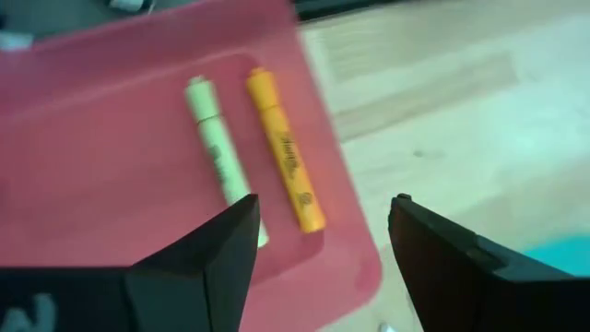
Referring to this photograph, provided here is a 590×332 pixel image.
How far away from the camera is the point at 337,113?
0.231 m

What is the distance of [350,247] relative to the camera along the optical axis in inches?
9.19

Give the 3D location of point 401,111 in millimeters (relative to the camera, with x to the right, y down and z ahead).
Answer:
(89, -44, 246)

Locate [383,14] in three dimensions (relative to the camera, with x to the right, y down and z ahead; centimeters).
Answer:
(7.3, -12.3, 24.3)

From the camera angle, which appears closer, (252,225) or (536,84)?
(252,225)

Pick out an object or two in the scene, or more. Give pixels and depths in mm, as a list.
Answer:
- pale green marker (221, 159): 200 mm
- orange marker (285, 161): 208 mm

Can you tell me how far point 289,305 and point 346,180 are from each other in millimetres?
103

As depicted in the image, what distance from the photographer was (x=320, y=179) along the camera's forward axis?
22.7cm

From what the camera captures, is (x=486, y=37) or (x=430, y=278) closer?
(x=430, y=278)

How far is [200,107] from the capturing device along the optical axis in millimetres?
201

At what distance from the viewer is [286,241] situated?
0.732 feet

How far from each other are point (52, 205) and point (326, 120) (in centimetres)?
19.4

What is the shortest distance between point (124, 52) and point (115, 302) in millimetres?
185

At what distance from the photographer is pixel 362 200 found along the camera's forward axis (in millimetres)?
236

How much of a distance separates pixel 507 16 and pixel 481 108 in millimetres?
95

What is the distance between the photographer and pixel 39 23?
0.191 meters

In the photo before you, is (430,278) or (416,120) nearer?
(430,278)

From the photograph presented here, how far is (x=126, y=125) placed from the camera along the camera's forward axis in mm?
199
